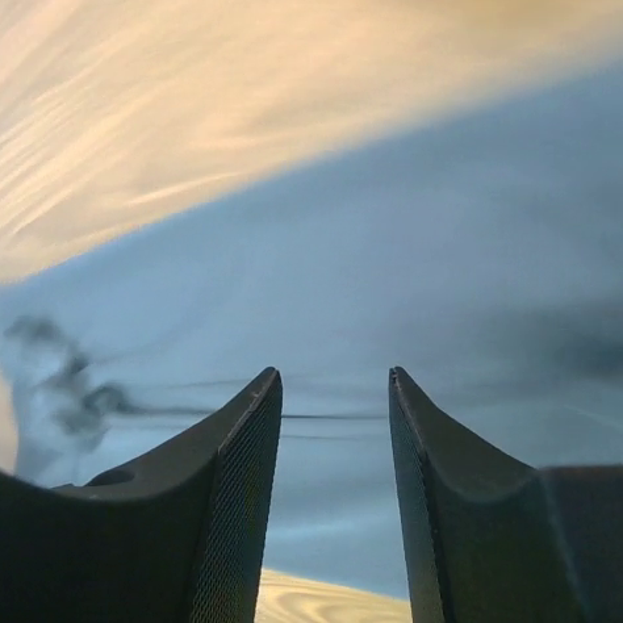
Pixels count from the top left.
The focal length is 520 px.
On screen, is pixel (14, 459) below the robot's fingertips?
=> Yes.
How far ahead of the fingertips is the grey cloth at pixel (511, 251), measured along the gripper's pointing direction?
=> 63 millimetres.
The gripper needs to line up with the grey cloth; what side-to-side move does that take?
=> 67 millimetres right.
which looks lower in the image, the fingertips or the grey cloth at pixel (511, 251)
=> The fingertips.
